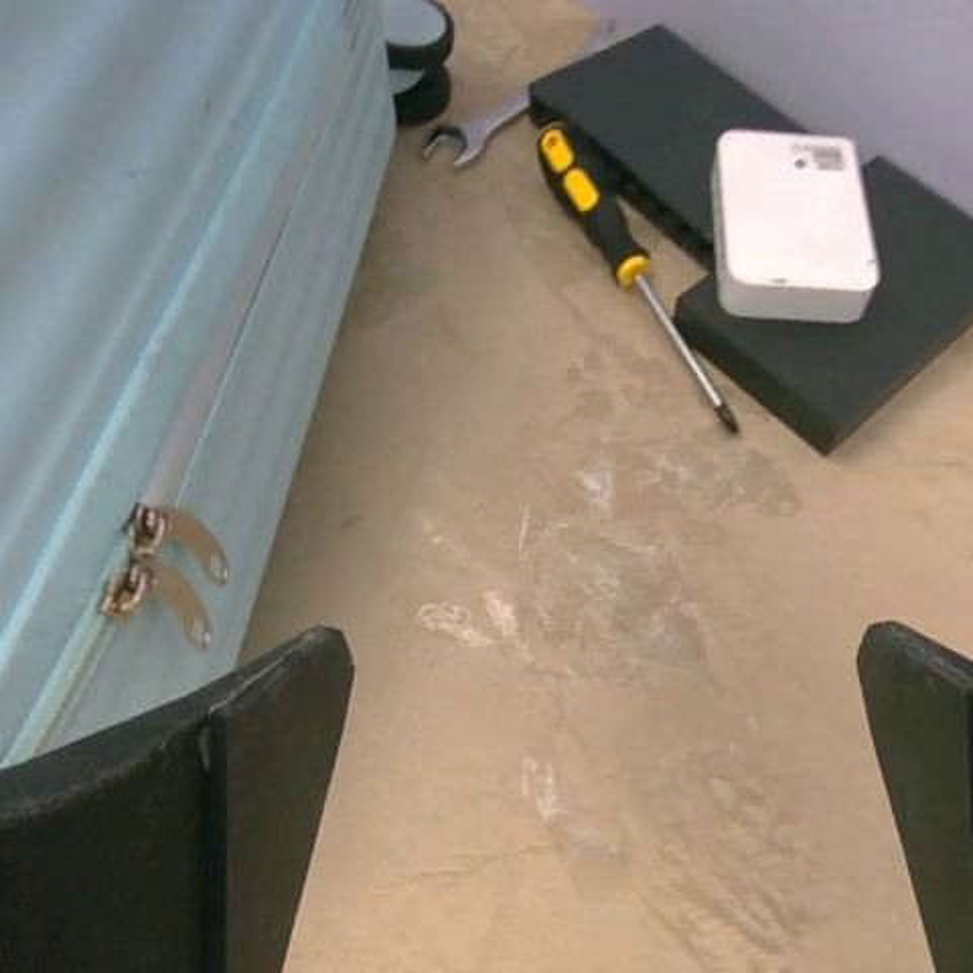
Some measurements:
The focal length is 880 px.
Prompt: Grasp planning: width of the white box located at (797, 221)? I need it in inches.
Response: 2.9 inches

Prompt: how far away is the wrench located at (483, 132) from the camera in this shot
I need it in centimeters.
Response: 49.3 centimeters

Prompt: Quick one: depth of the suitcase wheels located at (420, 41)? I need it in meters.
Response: 0.466 meters

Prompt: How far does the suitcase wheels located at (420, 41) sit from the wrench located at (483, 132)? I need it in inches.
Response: 2.2 inches

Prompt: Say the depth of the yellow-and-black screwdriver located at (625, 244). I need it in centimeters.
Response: 43.9 centimeters

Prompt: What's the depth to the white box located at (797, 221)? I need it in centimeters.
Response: 41.2 centimeters

